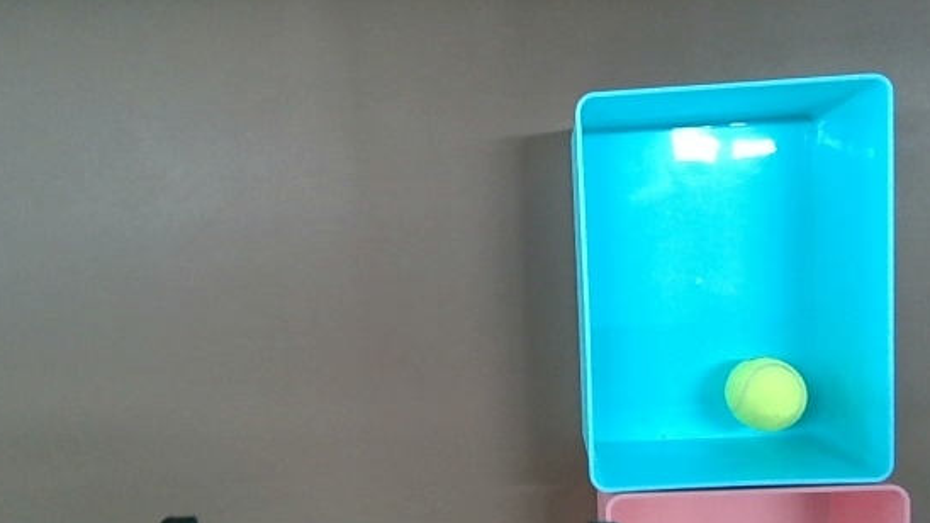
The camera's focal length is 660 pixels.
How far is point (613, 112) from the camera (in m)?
0.56
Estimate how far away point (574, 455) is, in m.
0.64
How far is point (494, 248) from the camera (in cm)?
62.6
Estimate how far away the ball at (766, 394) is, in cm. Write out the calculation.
Actual size ≈ 6.4 cm
Edges: (766, 357), (766, 430)
Apparent size = 430 − 357 = 73 px
Distance = focal length × actual size / apparent size = 660 × 6.4 / 73 = 57.9 cm
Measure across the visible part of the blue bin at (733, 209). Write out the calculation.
Actual size ≈ 32.4 cm
Edges: (731, 84), (745, 485)
Apparent size = √((745 − 731)² + (485 − 84)²) = 401 px
